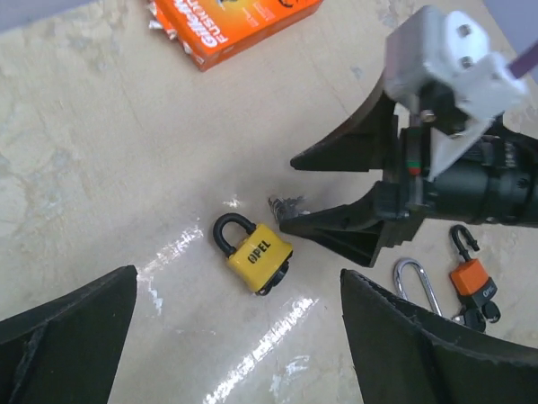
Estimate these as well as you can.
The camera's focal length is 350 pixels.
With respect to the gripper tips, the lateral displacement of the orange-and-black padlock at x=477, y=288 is 25.3 centimeters right.
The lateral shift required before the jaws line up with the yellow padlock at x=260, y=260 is 1.2 centimeters right.
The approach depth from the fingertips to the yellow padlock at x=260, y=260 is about 8.1 centimeters.
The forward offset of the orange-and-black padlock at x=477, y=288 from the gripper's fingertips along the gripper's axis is 11.5 centimeters.
